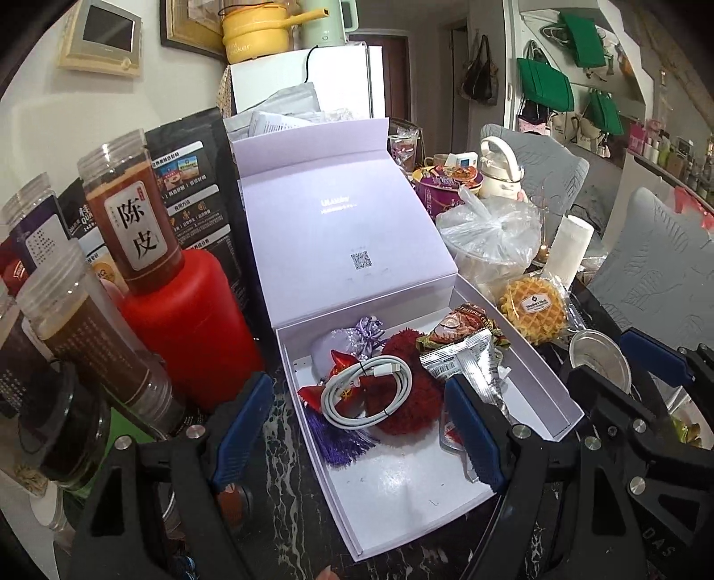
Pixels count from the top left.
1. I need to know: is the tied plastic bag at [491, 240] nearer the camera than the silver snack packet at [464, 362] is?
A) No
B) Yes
A)
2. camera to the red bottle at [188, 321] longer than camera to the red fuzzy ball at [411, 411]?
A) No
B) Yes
A)
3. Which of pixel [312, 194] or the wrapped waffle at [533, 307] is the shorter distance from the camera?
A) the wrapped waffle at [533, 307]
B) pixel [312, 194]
A)
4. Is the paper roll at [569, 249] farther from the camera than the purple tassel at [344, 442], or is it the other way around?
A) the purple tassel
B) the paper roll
B)
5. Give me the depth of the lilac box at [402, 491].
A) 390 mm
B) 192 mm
B)
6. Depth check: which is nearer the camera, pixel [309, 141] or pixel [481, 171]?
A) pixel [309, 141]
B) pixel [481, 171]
A)
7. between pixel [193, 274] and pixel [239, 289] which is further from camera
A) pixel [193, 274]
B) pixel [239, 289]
B)
